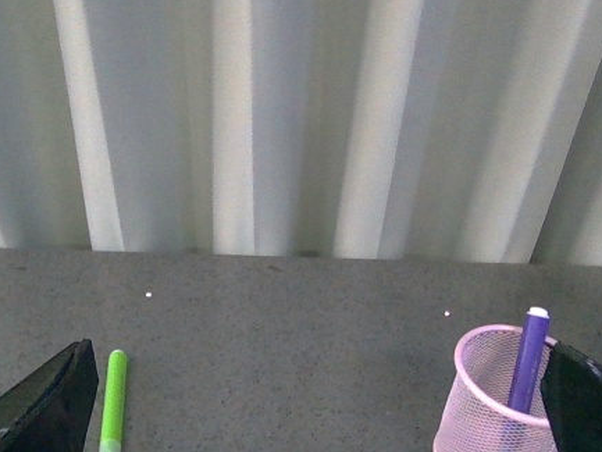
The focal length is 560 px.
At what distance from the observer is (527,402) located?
38.9cm

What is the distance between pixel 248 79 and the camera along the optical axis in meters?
0.538

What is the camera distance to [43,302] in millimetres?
546

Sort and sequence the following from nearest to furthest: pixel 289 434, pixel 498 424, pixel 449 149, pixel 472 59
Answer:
pixel 498 424, pixel 289 434, pixel 472 59, pixel 449 149

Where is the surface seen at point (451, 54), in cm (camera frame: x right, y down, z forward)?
(15.2, -17.3, 58.0)

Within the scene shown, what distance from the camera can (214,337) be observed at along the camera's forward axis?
0.521m

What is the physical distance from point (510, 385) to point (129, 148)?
1.396ft

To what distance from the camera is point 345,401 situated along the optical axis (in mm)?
464

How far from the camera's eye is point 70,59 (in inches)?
20.37

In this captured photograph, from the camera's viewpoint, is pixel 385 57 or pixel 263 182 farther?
pixel 263 182

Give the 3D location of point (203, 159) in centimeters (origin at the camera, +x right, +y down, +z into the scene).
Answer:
(-11.3, -7.6, 63.7)

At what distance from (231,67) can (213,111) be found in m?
0.056

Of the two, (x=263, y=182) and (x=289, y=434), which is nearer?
(x=289, y=434)

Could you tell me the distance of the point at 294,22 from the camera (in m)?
0.536

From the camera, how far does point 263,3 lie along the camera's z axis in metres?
0.507

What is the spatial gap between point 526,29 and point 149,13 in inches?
14.53

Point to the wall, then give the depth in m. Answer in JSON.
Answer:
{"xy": [264, 74], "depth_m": 0.543}

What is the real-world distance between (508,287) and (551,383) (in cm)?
57.3
